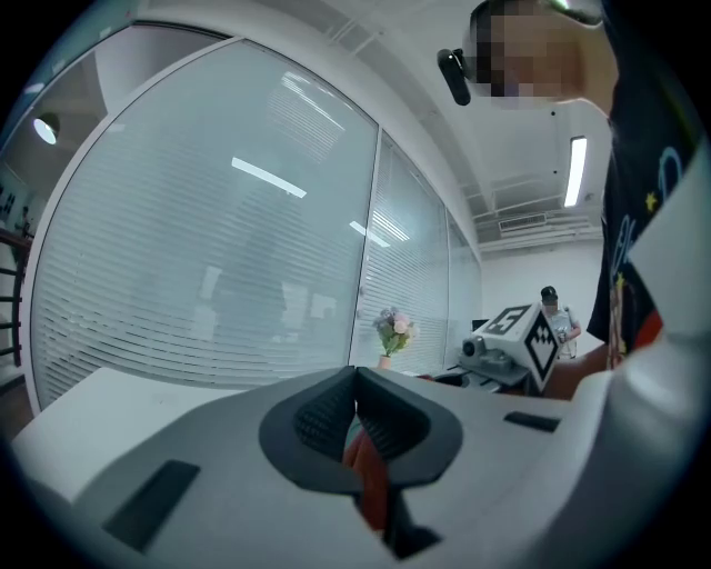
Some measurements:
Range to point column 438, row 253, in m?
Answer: 1.342 m
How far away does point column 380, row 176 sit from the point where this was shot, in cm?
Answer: 87.5 cm
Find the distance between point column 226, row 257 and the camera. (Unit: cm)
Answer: 38.8 cm
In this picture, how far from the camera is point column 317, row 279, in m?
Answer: 0.574 m
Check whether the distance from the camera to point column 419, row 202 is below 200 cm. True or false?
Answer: True
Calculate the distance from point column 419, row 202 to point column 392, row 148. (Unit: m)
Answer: 0.462 m
